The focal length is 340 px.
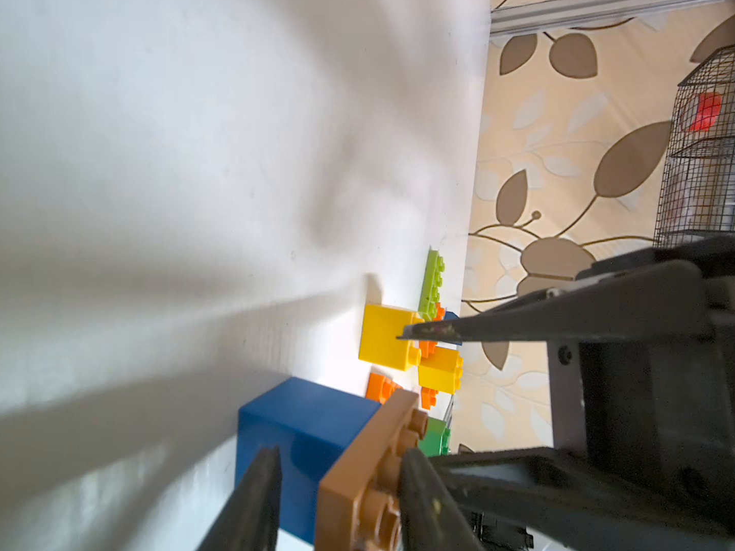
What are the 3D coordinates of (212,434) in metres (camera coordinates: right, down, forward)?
(-0.046, 0.043, 0.096)

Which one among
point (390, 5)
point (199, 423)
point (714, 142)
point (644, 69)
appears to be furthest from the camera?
point (644, 69)

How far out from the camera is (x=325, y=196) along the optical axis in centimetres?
13.8

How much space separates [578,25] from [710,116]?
0.981 ft

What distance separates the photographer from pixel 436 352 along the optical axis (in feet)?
1.248

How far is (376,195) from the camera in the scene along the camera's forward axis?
0.197 meters

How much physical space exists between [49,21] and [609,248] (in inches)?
32.40

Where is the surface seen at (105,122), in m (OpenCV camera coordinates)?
(-0.048, -0.026, 0.058)

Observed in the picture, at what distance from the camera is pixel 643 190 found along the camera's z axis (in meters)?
0.672

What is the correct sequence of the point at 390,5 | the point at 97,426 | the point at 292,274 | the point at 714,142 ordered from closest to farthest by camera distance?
1. the point at 97,426
2. the point at 292,274
3. the point at 390,5
4. the point at 714,142

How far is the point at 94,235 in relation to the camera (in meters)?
0.059

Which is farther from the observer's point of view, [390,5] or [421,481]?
[390,5]

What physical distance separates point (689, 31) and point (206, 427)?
0.917 meters

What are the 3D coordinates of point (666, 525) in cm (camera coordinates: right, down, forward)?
(8.6, 6.8, 10.7)

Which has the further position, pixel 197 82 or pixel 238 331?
pixel 238 331

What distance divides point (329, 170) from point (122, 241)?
0.289 ft

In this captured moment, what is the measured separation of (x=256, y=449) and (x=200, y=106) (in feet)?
0.307

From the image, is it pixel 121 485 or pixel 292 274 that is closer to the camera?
pixel 121 485

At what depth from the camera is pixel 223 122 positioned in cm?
8.3

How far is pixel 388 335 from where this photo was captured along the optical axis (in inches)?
7.77

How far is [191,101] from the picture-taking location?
7.4 centimetres

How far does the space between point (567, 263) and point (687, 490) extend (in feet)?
2.230

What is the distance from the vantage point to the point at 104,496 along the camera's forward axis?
68mm
